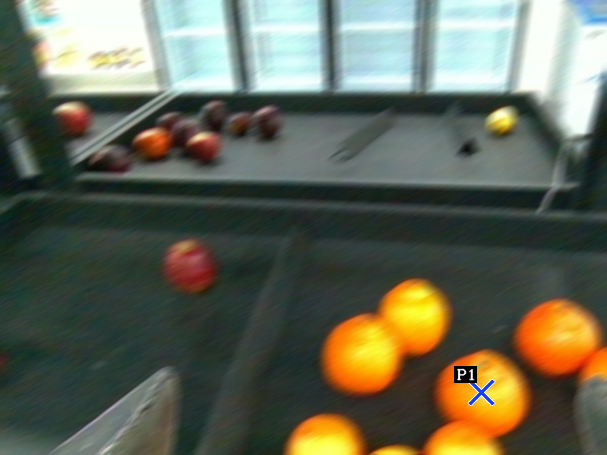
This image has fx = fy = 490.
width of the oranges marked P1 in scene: 9.8 centimeters
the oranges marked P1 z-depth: 51.8 centimeters
